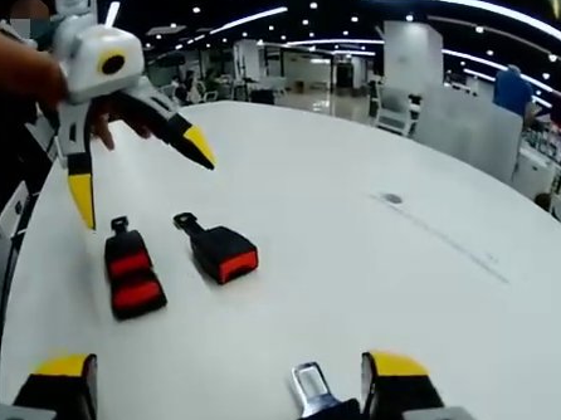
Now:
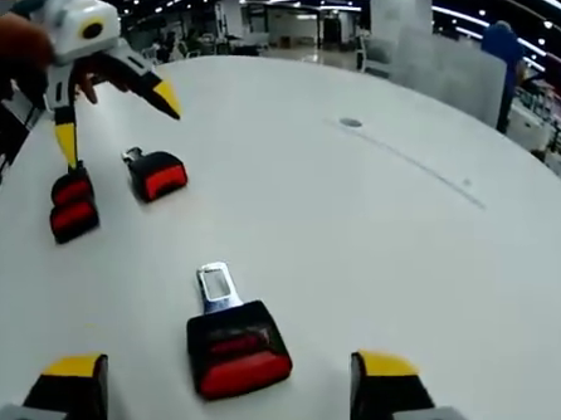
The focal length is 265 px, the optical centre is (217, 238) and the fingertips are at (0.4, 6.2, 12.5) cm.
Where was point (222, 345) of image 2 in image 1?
out of view
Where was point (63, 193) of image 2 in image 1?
[119, 264]
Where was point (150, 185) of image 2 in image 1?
[224, 269]
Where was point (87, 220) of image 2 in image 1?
[154, 301]
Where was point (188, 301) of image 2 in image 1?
[279, 396]
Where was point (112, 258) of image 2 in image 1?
[189, 346]
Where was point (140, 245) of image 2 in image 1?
[219, 334]
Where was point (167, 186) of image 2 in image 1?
[240, 270]
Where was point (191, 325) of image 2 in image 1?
out of view
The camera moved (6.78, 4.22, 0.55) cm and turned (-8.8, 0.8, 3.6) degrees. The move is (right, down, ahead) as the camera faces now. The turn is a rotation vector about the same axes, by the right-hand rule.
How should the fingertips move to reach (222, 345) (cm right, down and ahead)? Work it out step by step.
Same point in image 1: out of view, so can't triangulate
Depth by eye ≈ 11.9 cm
Right of the camera ≈ 0.2 cm
Down from the camera ≈ 5.1 cm
From the fingertips = (right, down, depth) − fingertips = (0.2, 5.1, 11.9) − (0.4, 6.2, 12.5) = (-0.2, -1.1, -0.6) cm
Is that point where the fingertips would close? maybe
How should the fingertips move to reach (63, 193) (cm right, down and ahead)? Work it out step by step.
Same point in image 1: (119, 264)
Lens distortion: too large to triangulate
Depth by eye ≈ 26.0 cm
Right of the camera ≈ -17.4 cm
Down from the camera ≈ -5.1 cm
From the fingertips = (right, down, depth) − fingertips = (-17.4, -5.1, 26.0) − (0.4, 6.2, 12.5) = (-17.8, -11.3, 13.5) cm
Is that point where the fingertips would close? no
